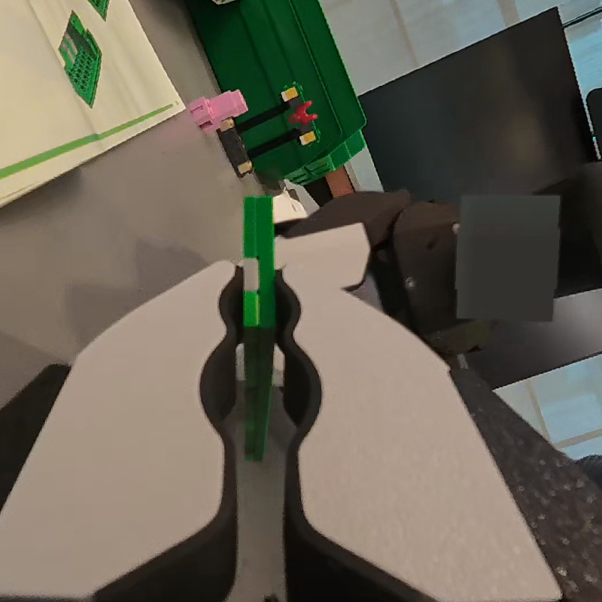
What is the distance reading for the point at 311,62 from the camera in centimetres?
62.8

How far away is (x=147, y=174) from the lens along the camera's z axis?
0.296m

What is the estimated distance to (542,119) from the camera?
2925 mm

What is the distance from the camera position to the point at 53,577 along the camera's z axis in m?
0.063

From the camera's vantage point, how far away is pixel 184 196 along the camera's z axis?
34.4 cm

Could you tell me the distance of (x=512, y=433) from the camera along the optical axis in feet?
0.283

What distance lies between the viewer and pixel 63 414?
0.275ft
